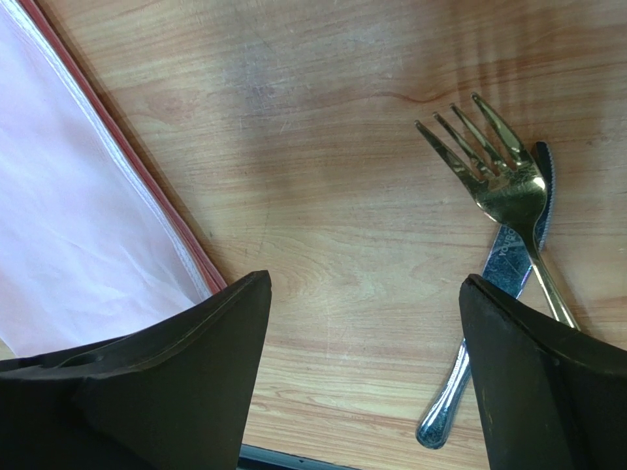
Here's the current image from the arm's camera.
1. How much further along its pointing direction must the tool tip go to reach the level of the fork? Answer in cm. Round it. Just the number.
2
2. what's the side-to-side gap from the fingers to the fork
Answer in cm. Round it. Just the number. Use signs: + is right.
+5
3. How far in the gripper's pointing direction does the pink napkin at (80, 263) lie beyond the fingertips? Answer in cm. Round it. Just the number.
7
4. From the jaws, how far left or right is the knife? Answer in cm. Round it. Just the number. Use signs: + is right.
+6
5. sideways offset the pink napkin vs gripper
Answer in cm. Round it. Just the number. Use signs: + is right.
-18
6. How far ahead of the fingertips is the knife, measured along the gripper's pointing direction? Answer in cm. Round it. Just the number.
1
